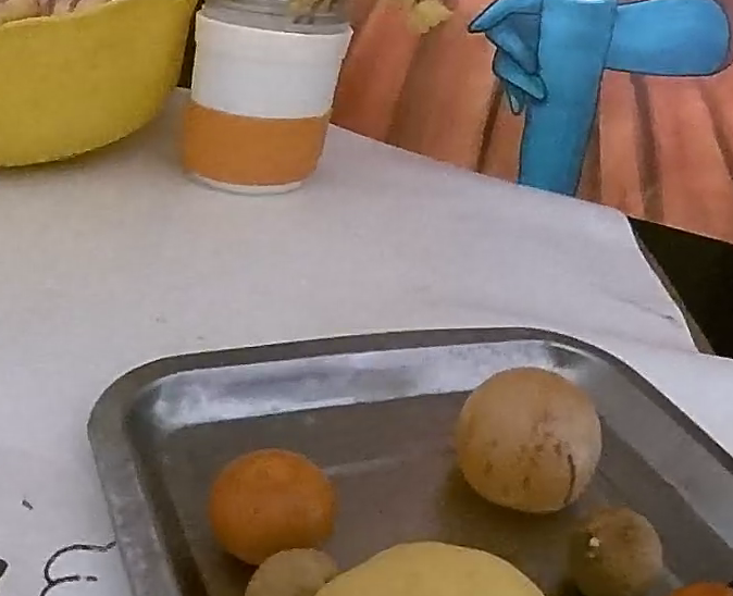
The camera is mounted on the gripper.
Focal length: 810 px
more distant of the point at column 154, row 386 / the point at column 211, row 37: the point at column 211, row 37
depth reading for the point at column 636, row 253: 47.7 centimeters
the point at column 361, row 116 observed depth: 78.7 centimeters
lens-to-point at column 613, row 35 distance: 73.4 centimeters
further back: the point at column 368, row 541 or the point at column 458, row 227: the point at column 458, row 227
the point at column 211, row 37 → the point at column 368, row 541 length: 28.6 centimeters
